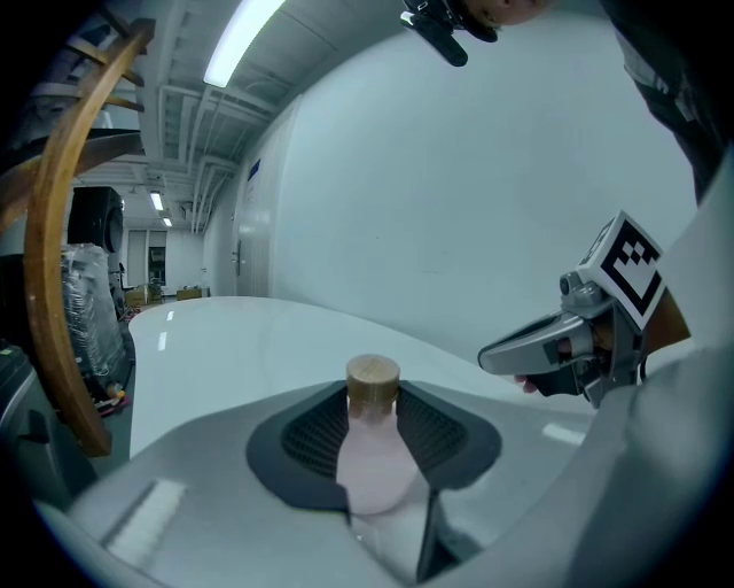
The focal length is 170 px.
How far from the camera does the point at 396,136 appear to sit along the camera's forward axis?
1.347 ft

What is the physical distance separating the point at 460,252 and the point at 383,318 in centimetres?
26.4

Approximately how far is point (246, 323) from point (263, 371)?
0.240 m

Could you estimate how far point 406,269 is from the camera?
43.6cm

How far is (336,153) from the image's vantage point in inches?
21.61

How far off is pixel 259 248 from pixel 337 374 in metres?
1.071

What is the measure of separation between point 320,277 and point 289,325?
258 mm

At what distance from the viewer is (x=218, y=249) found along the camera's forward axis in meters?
1.933

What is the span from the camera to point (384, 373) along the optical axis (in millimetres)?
92

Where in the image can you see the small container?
(375, 459)

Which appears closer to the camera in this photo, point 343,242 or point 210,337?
point 210,337

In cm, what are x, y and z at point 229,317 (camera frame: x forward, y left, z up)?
(41.5, 40.3, -6.3)

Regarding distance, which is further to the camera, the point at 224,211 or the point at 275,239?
the point at 224,211

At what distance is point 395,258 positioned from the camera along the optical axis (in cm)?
45.3

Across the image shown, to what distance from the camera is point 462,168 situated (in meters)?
0.329

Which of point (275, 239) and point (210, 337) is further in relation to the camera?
point (275, 239)

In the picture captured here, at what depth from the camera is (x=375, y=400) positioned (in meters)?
0.086

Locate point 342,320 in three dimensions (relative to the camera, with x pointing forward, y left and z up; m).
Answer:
(0.499, 0.085, -0.074)
